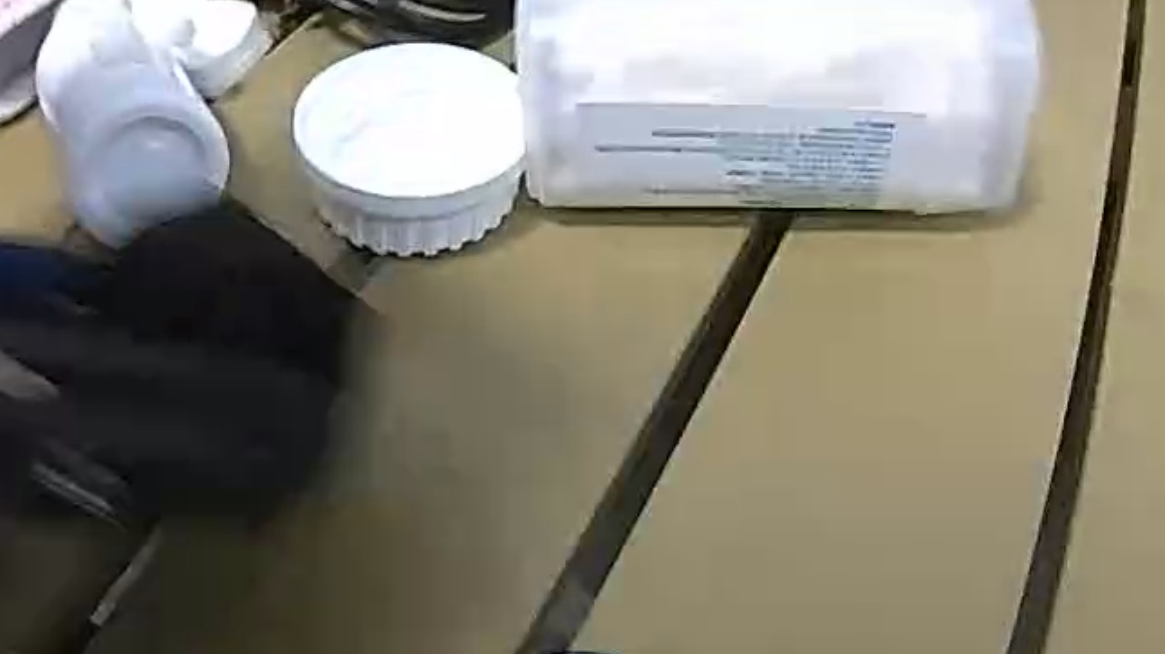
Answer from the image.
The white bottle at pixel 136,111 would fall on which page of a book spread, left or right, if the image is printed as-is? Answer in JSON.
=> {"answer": "left"}
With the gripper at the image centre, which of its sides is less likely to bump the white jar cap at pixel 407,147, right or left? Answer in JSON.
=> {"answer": "right"}
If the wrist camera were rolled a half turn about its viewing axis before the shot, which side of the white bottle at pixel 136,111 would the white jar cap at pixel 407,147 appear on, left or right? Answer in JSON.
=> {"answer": "left"}
